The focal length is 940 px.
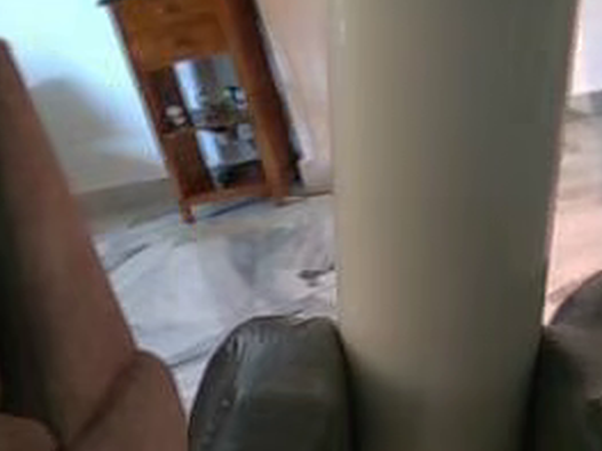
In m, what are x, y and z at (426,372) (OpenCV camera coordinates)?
(0.012, 0.014, 0.085)

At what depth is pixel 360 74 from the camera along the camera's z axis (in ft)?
0.25

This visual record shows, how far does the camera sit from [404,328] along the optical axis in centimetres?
8.4

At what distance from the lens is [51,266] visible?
0.93 metres

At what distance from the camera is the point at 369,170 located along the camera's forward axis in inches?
3.15

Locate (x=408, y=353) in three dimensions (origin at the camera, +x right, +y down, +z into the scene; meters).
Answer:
(0.010, 0.012, 0.085)

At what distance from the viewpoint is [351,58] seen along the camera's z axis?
7.7 centimetres

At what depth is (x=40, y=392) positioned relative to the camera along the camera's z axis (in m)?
0.91

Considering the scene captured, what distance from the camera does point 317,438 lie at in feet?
0.24

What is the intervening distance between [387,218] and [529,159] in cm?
1.3

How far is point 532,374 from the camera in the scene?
0.295 ft

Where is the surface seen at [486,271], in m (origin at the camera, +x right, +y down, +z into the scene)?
(0.017, 0.004, 0.082)

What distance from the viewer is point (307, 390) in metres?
0.08
